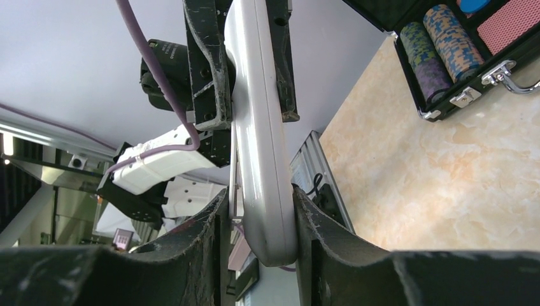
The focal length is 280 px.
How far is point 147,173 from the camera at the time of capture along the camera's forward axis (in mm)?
399

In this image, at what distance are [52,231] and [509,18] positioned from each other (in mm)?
5401

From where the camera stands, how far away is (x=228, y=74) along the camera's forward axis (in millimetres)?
140

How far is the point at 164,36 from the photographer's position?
615mm

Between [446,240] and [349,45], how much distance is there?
0.484m

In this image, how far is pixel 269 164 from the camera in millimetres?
115

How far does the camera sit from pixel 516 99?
322mm

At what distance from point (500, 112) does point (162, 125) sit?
2.341 ft

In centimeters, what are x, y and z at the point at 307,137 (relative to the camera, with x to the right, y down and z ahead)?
(10.9, -5.2, 81.5)

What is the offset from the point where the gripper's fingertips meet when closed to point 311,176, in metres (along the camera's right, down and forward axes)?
(0.112, 0.035, 0.569)

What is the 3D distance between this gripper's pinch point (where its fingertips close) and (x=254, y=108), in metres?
0.051

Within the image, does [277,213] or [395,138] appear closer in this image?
[277,213]

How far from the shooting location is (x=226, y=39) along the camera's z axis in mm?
147

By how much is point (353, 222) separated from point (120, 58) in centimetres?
62.5

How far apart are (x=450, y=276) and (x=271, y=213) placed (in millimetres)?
81

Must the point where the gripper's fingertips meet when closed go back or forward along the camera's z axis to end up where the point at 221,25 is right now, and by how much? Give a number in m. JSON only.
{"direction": "forward", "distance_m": 0.025}

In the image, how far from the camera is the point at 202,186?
50.3cm

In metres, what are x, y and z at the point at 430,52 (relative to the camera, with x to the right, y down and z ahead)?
(0.244, -0.156, 0.415)

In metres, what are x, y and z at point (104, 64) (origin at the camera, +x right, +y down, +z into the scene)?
(-0.390, -0.212, 0.641)

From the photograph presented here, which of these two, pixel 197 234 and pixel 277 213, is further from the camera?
pixel 277 213

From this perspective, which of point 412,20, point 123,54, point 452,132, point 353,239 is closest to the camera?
point 353,239

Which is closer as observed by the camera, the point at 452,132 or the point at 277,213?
the point at 277,213

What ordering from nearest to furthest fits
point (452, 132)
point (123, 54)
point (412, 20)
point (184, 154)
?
point (184, 154), point (452, 132), point (412, 20), point (123, 54)

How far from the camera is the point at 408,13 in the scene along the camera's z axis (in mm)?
489

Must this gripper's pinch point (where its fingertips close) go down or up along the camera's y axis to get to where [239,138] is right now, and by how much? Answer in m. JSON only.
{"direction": "up", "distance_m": 0.028}

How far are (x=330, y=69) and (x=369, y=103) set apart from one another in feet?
0.525

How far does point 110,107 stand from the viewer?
2.324 feet
